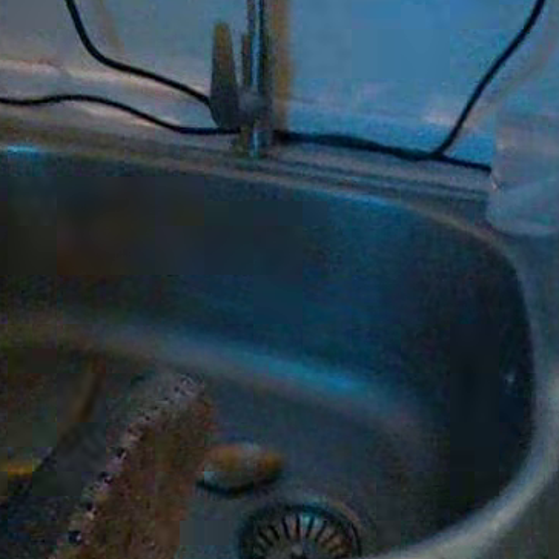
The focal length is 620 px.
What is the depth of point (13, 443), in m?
0.451
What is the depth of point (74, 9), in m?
0.513
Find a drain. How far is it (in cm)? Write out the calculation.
Pixel: (284, 533)
Opposite edges: (240, 535), (357, 535)
Size in the image = 357 − 240 = 117 px
Real size ≈ 7.9 cm
Depth = focal length × real size ÷ size in the image = 620 × 7.9 ÷ 117 = 41.9 cm
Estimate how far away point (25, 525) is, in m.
0.061
